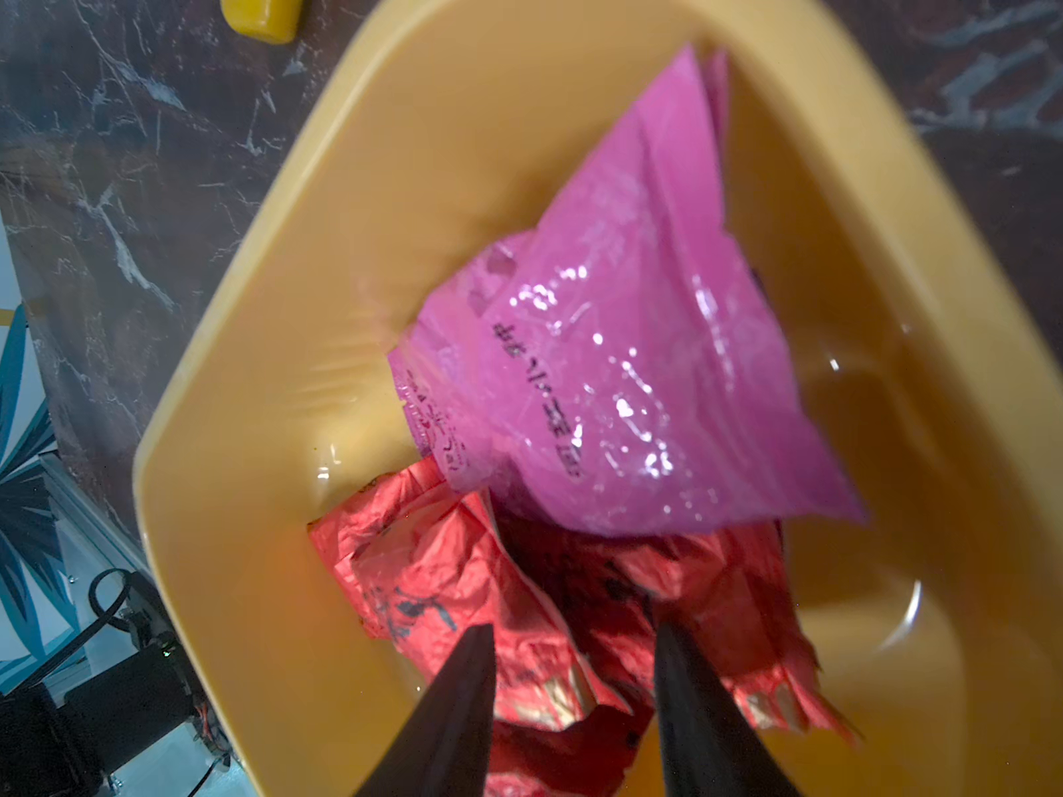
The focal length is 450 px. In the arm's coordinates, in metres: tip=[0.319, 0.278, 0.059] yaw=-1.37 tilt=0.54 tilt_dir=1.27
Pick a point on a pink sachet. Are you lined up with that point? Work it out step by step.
Pink sachet: pixel (594, 374)
Going straight down, the gripper lands at: (575, 646)
Gap right in the image ≈ 0.011 m
Gap up in the image ≈ 0.058 m
Image right, in the arm's axes = (cos(yaw), sin(yaw)) = (cos(-1.37), sin(-1.37)) = (0.199, -0.980)
Image up, in the arm's axes = (-sin(yaw), cos(yaw)) = (0.980, 0.199)
Move = gap right × image right + gap up × image up = 0.011 × (0.199, -0.980) + 0.058 × (0.980, 0.199) = (0.059, 0.001) m
Target = tip + move = (0.319, 0.278) + (0.059, 0.001) = (0.378, 0.279) m
Distance to move = √(0.059² + 0.001²) = 0.059 m
Lined up (within 0.02 m)? 0.059 ≥ 0.02, so no
